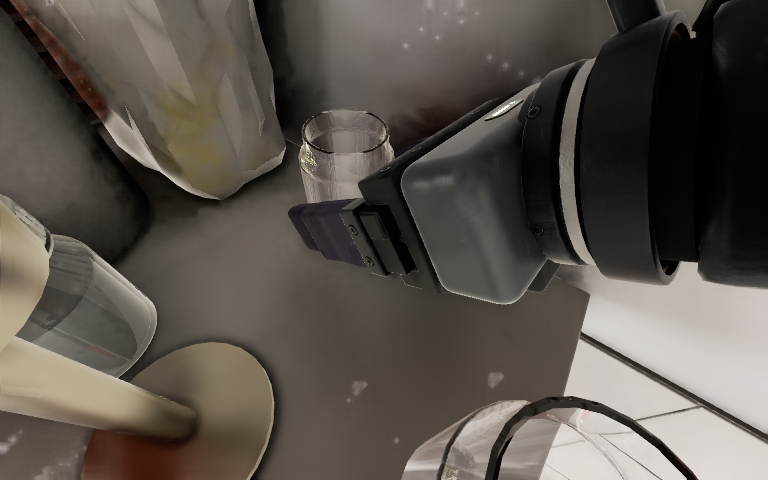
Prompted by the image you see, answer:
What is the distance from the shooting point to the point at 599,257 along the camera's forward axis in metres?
0.075

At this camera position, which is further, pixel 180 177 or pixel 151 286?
pixel 180 177

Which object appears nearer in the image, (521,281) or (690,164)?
(690,164)

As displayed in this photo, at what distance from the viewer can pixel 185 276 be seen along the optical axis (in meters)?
0.195

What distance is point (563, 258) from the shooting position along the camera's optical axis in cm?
8.9

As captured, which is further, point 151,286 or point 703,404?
point 703,404

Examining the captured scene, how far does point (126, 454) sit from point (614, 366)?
325 mm

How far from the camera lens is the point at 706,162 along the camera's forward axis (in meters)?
0.061

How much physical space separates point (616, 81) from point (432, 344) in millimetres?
149

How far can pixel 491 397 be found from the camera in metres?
0.158

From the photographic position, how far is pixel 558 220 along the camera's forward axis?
79 mm

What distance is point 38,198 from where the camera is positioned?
15.1 cm

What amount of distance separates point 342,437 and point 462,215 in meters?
0.129

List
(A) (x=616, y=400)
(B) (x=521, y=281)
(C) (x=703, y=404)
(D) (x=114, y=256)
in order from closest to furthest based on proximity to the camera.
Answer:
(B) (x=521, y=281) → (D) (x=114, y=256) → (C) (x=703, y=404) → (A) (x=616, y=400)

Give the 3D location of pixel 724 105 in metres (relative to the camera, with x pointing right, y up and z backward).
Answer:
(0.068, 0.027, -0.059)

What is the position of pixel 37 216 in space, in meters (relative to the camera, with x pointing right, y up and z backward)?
(-0.182, 0.012, -0.154)

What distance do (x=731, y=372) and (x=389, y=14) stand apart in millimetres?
320

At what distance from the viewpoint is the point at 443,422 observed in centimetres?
14.9

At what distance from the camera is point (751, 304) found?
163 mm

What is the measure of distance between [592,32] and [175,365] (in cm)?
26.0

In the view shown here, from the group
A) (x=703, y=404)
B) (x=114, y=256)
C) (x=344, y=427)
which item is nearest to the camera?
(x=344, y=427)

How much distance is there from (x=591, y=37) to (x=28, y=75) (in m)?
0.269

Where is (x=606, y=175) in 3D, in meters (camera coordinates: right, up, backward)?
(0.048, 0.014, -0.063)
